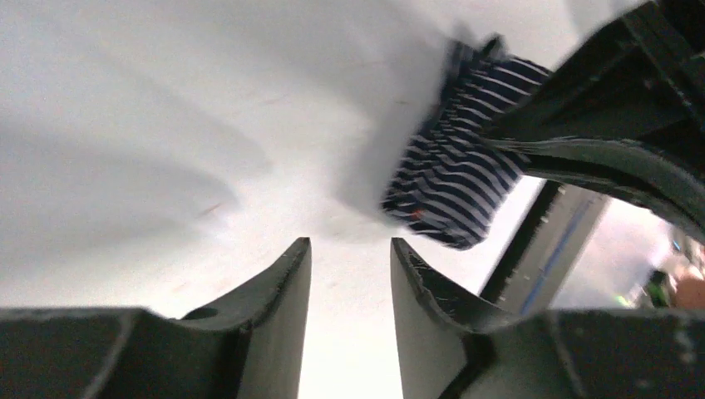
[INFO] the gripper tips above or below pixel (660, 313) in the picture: above
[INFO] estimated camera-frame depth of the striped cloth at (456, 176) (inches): 7.5
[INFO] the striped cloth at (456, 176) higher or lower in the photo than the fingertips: higher
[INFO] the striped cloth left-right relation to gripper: right
